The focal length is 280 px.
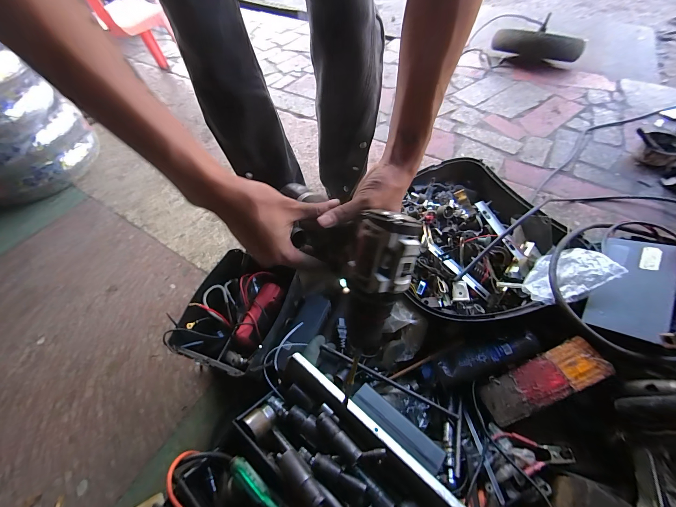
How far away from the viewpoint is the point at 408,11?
0.949ft

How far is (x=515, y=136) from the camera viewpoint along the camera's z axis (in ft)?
3.49

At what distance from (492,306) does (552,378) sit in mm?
149

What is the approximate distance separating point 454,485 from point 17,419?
868 millimetres

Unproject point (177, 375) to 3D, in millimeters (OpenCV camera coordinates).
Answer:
(-353, 269, 627)

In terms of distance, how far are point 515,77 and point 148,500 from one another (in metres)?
1.98

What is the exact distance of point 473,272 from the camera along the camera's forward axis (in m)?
0.58

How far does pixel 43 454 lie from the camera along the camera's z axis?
563mm

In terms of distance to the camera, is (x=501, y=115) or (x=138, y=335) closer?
(x=138, y=335)

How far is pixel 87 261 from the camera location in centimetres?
80.2

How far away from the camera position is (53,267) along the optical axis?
790 mm

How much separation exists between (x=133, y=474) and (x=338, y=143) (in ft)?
2.43

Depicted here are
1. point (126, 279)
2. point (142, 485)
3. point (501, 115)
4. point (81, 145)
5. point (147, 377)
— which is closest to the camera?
point (142, 485)

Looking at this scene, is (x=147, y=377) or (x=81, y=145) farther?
(x=81, y=145)

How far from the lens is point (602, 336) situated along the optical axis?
414 millimetres

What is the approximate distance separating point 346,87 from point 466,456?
0.62 m

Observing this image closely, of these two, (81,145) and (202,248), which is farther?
(81,145)

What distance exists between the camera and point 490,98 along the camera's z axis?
4.159 ft

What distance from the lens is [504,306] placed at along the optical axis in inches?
22.08

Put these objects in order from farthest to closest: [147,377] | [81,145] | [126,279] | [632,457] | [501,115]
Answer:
[501,115], [81,145], [126,279], [147,377], [632,457]

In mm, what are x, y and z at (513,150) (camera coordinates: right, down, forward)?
(610, -357, 989)

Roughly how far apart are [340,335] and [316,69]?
48.4 centimetres

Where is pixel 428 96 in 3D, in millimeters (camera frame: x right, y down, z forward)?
(92, -159, 288)
